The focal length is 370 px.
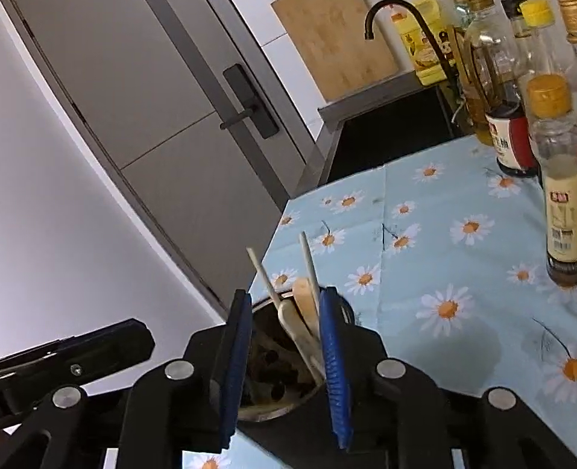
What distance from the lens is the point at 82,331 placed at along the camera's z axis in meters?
1.299

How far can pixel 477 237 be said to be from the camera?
416 mm

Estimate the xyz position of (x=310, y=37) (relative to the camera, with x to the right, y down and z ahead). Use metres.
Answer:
(0.067, -0.585, 0.990)

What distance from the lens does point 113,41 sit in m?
1.155

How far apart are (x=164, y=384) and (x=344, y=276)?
0.437 metres

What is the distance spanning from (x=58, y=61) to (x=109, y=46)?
315mm

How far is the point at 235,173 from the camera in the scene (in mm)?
1409

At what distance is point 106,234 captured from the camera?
5.001ft

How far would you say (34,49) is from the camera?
1207 millimetres

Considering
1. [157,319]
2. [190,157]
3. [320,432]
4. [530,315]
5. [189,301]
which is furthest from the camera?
[189,301]

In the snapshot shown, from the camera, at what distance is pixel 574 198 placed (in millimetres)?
237

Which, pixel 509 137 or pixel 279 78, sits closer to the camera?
pixel 509 137

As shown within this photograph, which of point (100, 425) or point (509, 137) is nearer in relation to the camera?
point (100, 425)

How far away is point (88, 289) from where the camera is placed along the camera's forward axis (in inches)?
54.23

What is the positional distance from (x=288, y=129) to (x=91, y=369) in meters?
1.177

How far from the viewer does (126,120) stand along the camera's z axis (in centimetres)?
136.5

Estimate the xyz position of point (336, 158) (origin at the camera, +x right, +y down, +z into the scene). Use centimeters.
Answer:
(11.6, -18.0, 86.9)

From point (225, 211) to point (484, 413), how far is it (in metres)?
1.508

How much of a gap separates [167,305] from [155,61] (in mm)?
1132

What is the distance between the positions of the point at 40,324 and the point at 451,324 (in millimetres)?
1379

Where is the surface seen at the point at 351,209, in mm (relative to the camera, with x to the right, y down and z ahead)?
(109, -42, 631)

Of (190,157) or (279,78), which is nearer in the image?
(279,78)

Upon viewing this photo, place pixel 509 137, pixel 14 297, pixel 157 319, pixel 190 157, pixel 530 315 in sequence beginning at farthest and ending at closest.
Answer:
pixel 157 319, pixel 190 157, pixel 14 297, pixel 509 137, pixel 530 315
